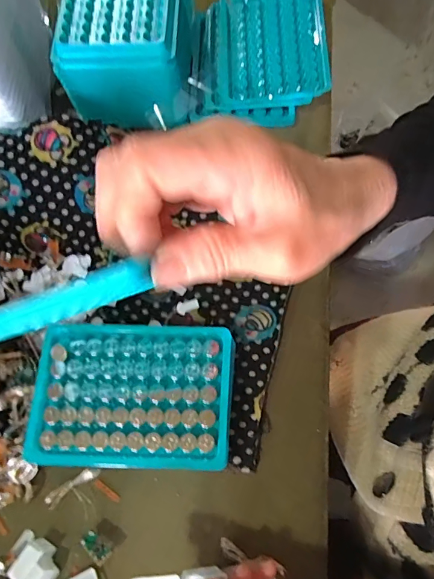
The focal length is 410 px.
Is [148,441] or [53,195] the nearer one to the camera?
[148,441]

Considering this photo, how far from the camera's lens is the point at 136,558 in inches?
10.47

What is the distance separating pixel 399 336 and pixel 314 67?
26.5 centimetres

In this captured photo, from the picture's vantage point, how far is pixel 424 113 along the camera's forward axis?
10.04 inches

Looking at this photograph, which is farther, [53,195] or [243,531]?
[53,195]

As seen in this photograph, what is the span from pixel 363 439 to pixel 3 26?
44.1cm

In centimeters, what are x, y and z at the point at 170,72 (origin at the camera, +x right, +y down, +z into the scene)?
(-3.4, -16.6, 34.7)

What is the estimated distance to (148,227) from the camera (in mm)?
168

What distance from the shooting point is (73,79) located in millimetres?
356

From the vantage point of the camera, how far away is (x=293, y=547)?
25.7 cm

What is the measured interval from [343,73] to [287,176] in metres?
1.52

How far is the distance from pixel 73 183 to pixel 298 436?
0.26 meters

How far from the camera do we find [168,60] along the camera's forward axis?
339 mm

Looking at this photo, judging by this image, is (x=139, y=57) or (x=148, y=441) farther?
(x=139, y=57)

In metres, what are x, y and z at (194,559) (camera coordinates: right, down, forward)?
(-0.015, 0.181, 0.257)

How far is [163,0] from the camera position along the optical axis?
1.175 feet

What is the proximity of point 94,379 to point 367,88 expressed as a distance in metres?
1.52

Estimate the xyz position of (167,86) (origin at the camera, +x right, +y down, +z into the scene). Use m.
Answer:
(-0.038, -0.160, 0.358)

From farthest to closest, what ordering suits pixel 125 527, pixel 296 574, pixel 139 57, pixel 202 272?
pixel 139 57, pixel 125 527, pixel 296 574, pixel 202 272

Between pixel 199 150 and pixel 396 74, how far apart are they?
157.3cm

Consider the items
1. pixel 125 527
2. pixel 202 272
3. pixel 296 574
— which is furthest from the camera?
pixel 125 527

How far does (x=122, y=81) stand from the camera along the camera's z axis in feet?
1.17

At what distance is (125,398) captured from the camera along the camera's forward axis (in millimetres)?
276
